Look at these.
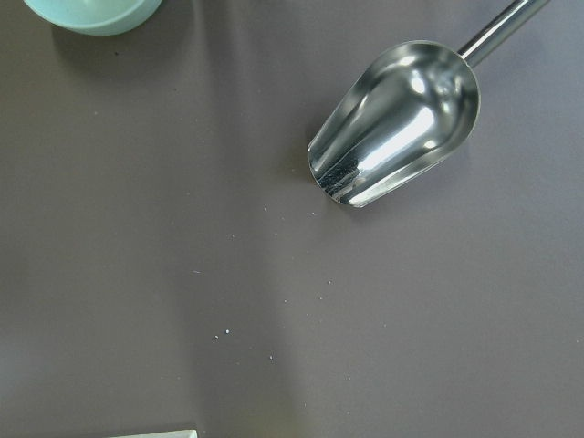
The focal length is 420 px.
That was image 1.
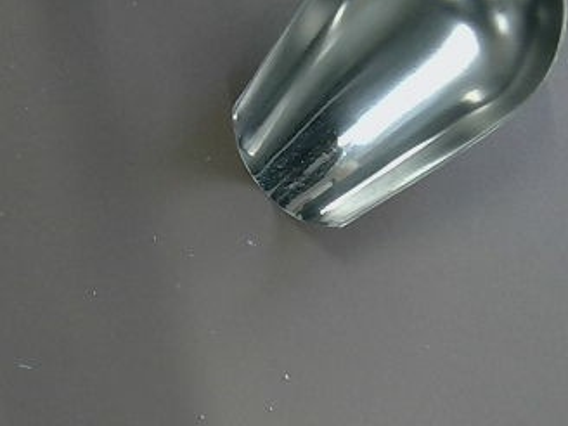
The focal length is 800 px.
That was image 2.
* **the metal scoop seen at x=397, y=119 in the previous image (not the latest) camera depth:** 0.345 metres
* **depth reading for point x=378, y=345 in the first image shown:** 0.370 metres
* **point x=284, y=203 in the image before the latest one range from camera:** 0.378 metres
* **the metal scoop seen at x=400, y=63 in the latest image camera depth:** 0.339 metres
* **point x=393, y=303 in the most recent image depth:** 0.358 metres
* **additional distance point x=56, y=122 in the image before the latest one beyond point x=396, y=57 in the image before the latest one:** 0.058 metres
